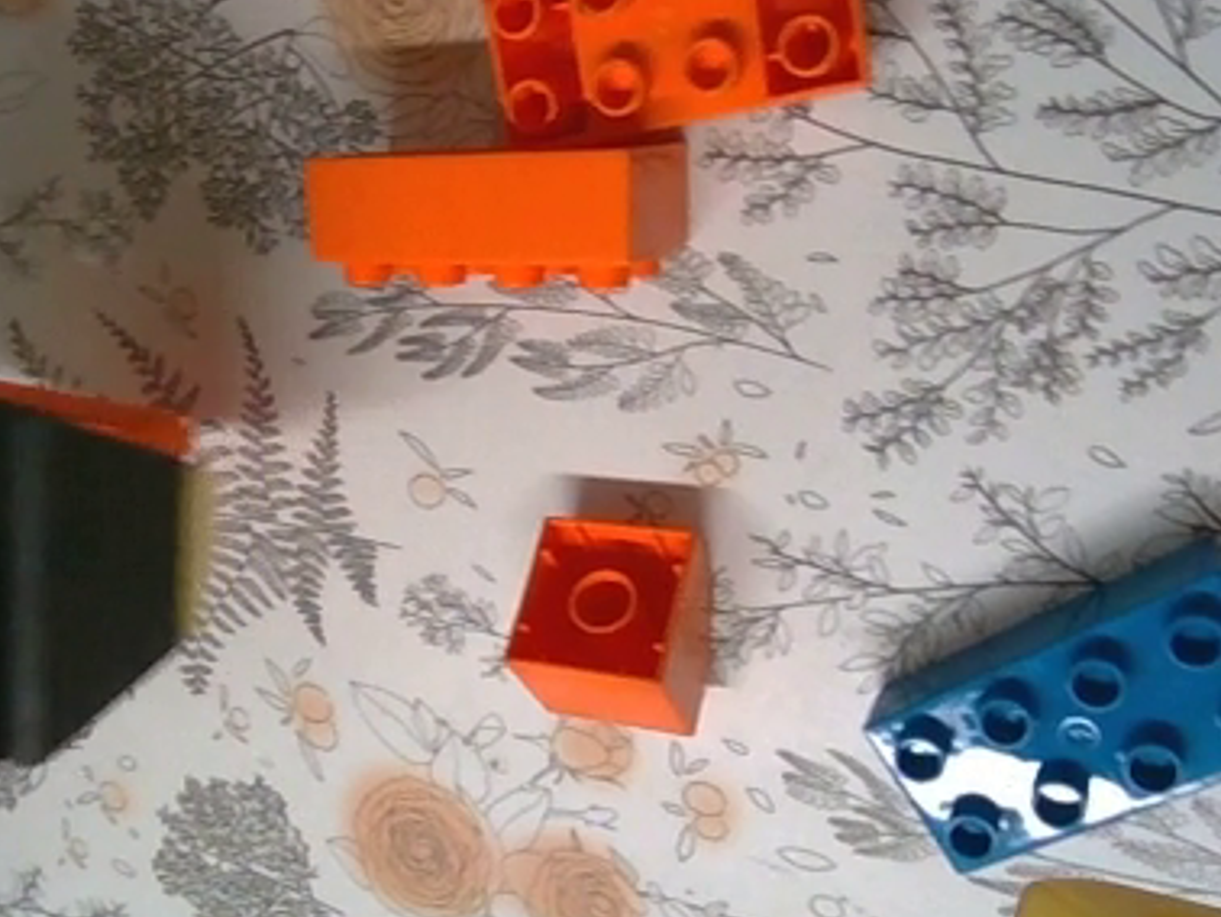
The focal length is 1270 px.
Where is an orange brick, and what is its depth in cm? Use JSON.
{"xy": [518, 217], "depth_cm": 21.5}
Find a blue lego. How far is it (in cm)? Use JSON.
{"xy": [1145, 692], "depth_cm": 19.9}
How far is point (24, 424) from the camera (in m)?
0.191
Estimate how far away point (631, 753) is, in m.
0.269
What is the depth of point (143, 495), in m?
0.213
